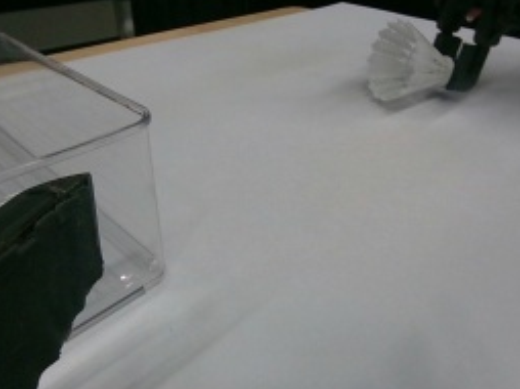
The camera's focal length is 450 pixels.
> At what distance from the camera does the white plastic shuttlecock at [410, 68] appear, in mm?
about 356 mm
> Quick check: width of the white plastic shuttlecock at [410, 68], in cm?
about 5.6 cm
